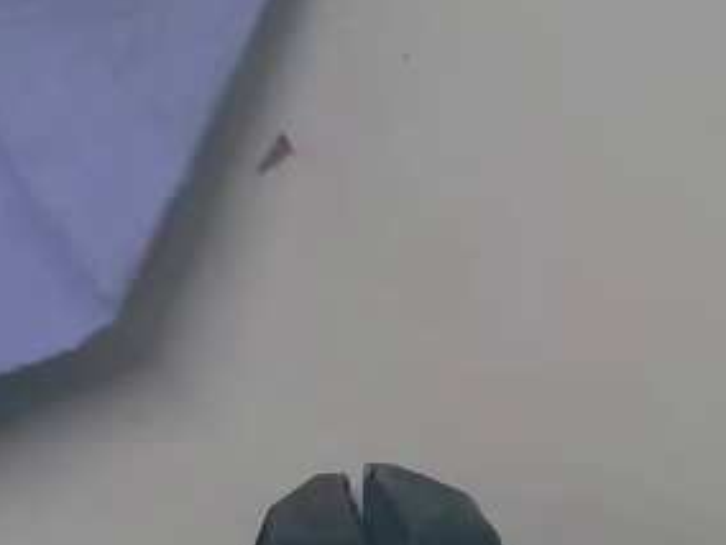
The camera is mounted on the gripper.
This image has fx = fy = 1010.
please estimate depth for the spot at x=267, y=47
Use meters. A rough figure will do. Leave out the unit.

0.14

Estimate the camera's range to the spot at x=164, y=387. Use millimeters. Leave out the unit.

110

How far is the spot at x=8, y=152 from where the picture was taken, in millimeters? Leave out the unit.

126

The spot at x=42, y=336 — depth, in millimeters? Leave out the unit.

108

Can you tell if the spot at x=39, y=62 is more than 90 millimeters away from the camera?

Yes

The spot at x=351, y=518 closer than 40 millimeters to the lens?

No

